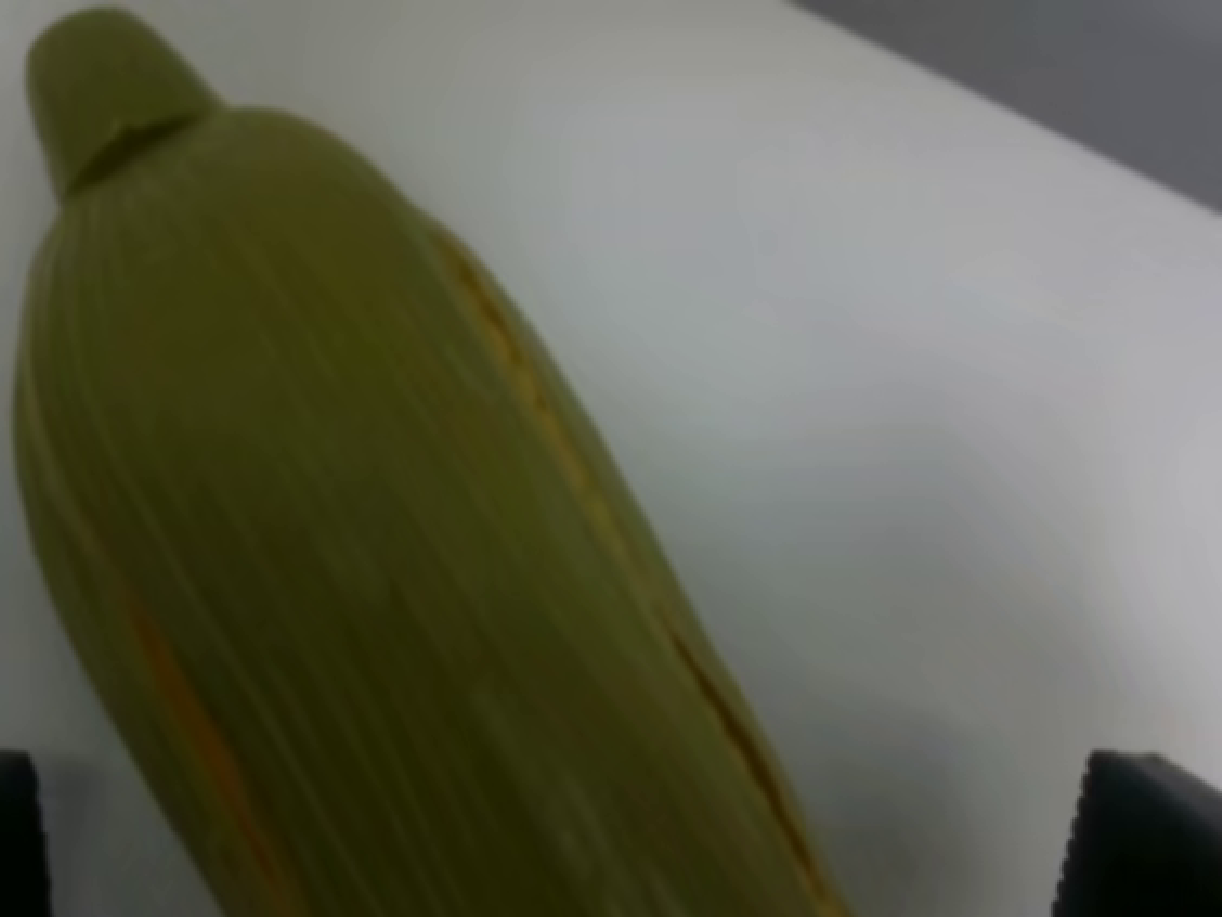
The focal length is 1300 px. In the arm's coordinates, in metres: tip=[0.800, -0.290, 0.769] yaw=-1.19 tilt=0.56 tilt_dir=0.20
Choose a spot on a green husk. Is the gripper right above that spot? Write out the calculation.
Green husk: at (421, 694)
Where the gripper would land: (574, 863)
Gap right in the image: about -0.015 m
Gap up in the image: about 0.014 m
Image right, in the arm's axes = (cos(yaw), sin(yaw)) = (cos(-1.19), sin(-1.19)) = (0.372, -0.928)
Image up, in the arm's axes = (-sin(yaw), cos(yaw)) = (0.928, 0.372)
Move = gap right * image right + gap up * image up = -0.015 * (0.372, -0.928) + 0.014 * (0.928, 0.372) = (0.007, 0.019) m
New position = tip + move = (0.800, -0.290) + (0.007, 0.019) = (0.807, -0.271) m
Distance to move = sqrt(0.007^2 + 0.019^2) = 0.02025 m
Lined up (within 0.02 m)? 0.02025 >= 0.02, so no
